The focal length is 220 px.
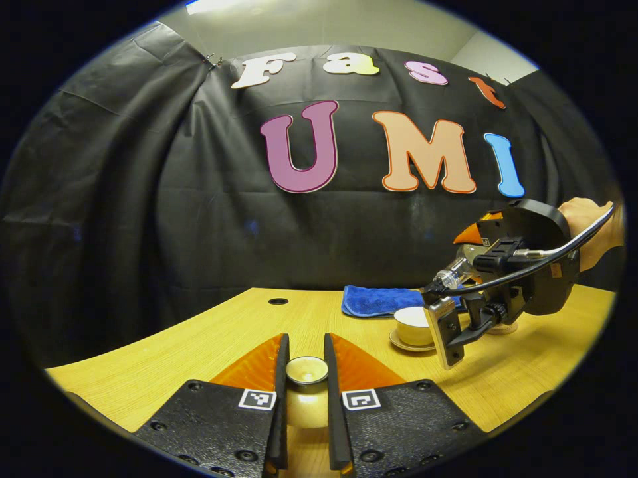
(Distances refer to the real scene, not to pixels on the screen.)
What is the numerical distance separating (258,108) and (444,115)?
689 millimetres

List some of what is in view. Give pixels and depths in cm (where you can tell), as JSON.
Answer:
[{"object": "open teacup", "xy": [413, 324], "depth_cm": 25.0}, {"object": "cream teacup lid", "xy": [306, 372]}, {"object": "wooden table", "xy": [201, 344], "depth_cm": 24.3}]

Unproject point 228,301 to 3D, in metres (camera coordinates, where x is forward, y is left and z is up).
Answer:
(0.492, 0.231, -0.184)

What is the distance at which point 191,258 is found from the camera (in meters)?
0.568

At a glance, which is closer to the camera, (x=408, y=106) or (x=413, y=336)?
(x=413, y=336)

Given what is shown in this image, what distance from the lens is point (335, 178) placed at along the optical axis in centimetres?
61.6

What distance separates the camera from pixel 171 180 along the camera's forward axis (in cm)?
51.8

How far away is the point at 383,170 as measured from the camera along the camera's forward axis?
589mm

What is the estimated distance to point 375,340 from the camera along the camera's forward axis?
29.7 centimetres

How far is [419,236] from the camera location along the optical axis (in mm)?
594

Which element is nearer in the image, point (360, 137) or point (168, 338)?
point (168, 338)

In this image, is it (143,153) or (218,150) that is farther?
(218,150)

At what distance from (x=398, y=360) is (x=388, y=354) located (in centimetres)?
2.2

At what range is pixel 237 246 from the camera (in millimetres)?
655

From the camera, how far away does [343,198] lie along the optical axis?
0.619 m

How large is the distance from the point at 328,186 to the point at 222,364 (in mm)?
572

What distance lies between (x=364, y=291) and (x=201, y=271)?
494 mm

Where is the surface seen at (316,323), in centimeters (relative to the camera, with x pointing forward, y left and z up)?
(37.8, 0.3, -18.4)
